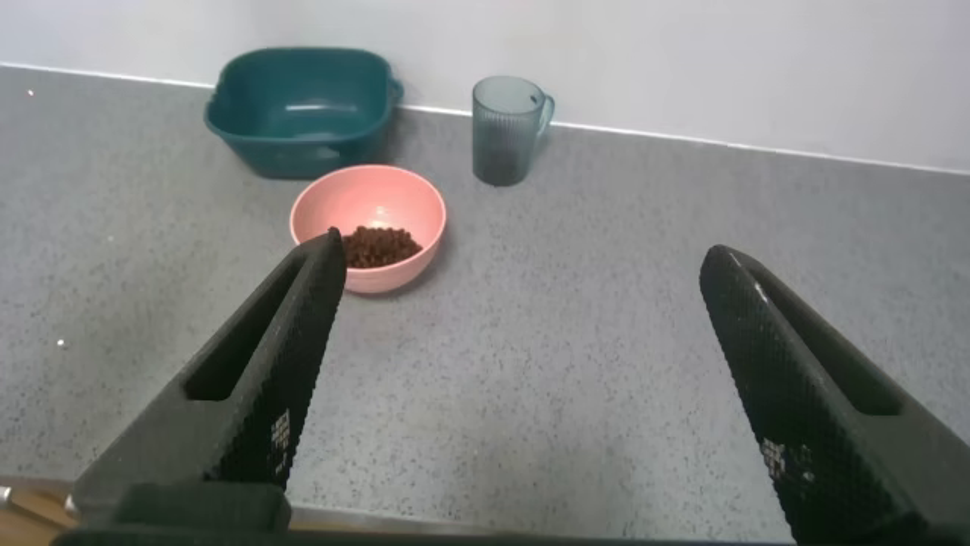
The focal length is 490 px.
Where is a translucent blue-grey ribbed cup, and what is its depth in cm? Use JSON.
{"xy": [503, 146], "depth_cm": 57.4}
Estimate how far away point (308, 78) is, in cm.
66.6
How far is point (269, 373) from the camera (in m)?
0.081
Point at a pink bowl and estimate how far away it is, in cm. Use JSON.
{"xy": [375, 196], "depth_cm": 53.4}
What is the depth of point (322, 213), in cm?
50.9
